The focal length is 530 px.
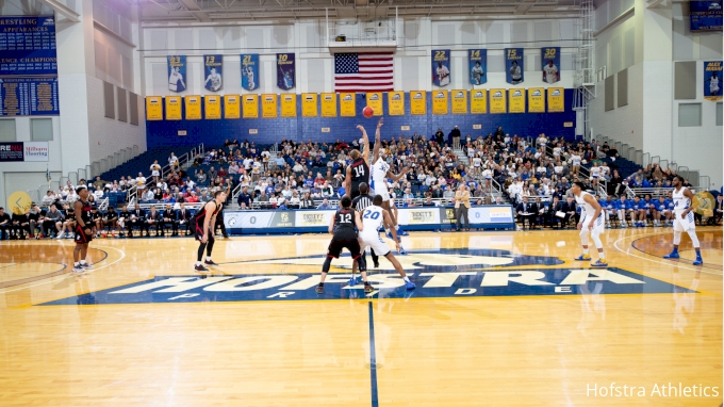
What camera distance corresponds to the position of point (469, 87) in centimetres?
3312

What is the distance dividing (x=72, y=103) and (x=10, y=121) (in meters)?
3.77

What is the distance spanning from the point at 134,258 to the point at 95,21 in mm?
19204

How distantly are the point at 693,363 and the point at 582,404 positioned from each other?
1.55m

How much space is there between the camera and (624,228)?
67.4ft

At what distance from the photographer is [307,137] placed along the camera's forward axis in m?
33.8

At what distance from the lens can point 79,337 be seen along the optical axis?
6180mm

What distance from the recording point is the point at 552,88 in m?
32.9

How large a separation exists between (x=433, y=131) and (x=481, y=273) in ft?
79.5

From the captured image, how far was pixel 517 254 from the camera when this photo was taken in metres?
13.0

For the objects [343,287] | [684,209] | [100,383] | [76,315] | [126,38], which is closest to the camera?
[100,383]

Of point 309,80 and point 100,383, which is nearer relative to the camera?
point 100,383

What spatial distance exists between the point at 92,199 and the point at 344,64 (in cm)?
1669

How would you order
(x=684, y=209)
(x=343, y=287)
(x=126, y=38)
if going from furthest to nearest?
(x=126, y=38)
(x=684, y=209)
(x=343, y=287)

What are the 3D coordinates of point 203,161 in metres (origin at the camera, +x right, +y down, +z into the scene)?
(-9.22, -2.45, 31.02)

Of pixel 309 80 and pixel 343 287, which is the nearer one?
pixel 343 287

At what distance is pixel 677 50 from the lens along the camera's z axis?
26.9 m

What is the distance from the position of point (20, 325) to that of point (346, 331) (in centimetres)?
428

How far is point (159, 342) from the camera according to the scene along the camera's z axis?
5883 mm

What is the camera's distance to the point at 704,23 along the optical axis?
26516mm

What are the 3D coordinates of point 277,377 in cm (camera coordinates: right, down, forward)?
(-75, 154, 472)

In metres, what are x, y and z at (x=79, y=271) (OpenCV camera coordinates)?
(-6.29, 1.50, 11.83)

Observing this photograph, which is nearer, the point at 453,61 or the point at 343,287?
the point at 343,287
